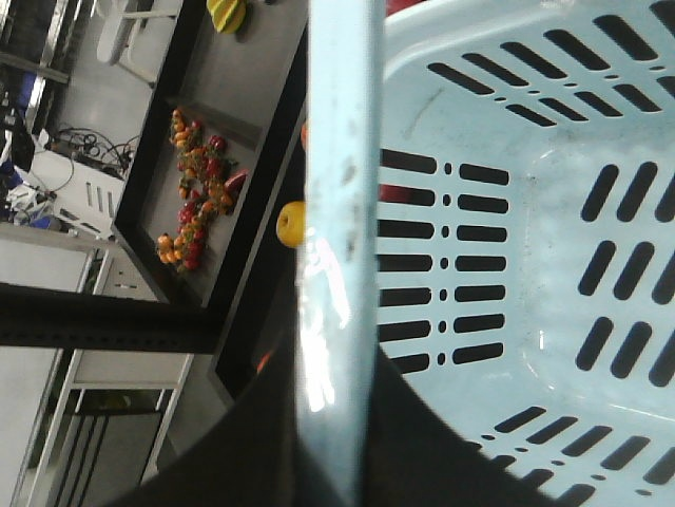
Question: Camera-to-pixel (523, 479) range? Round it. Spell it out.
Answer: twenty-two centimetres

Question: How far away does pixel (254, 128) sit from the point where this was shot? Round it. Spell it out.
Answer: one hundred seventeen centimetres

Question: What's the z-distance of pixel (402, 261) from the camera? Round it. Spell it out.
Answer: twenty-eight centimetres

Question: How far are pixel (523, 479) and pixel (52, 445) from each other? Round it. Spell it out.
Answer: one hundred seventy-eight centimetres

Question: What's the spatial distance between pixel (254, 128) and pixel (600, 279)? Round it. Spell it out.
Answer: ninety-seven centimetres

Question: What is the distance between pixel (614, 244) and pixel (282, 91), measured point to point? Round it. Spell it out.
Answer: seventy-nine centimetres

